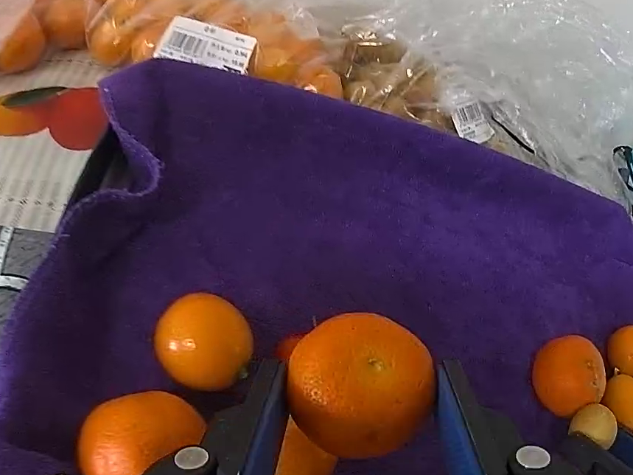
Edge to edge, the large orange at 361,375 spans 36 mm.
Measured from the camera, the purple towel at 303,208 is 219 mm away.
